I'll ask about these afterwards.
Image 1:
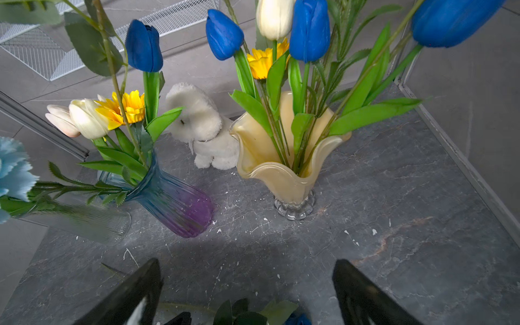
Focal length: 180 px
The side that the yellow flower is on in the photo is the left.
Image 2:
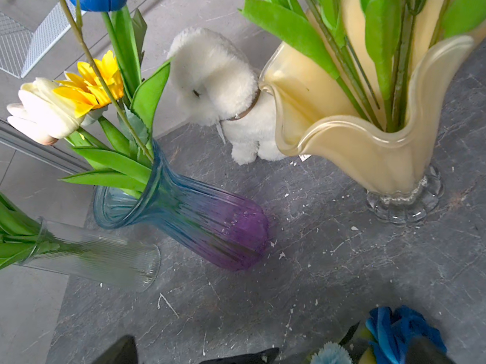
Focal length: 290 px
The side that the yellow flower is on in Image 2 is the left.
